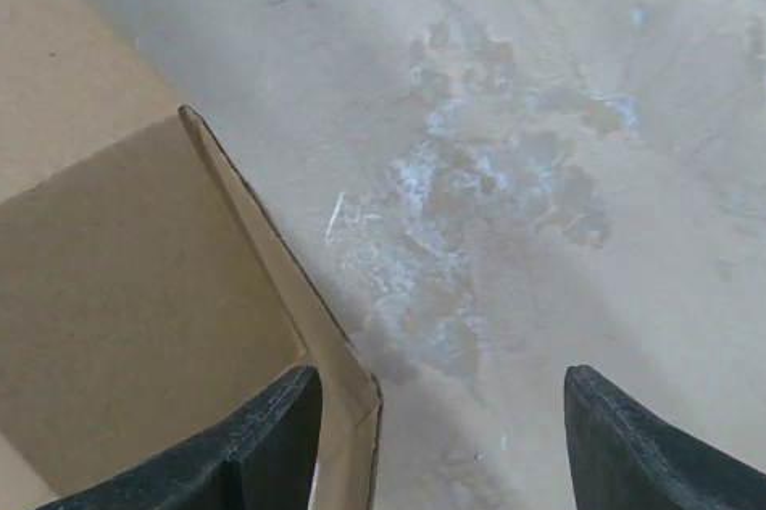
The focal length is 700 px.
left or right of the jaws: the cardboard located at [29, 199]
Left
